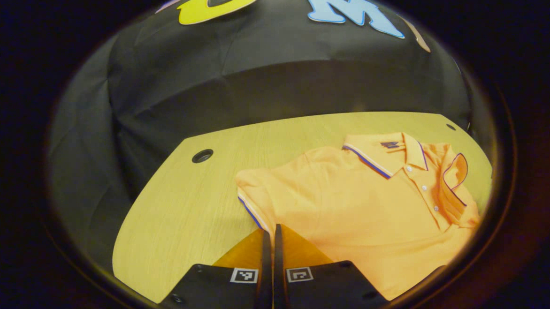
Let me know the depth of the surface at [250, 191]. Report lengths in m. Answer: 0.190
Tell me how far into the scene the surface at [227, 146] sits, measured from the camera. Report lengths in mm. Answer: 352
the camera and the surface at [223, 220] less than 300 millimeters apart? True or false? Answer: true
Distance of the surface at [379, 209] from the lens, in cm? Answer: 14.3
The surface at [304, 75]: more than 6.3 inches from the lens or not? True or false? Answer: true
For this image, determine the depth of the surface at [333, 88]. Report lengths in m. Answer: 0.389
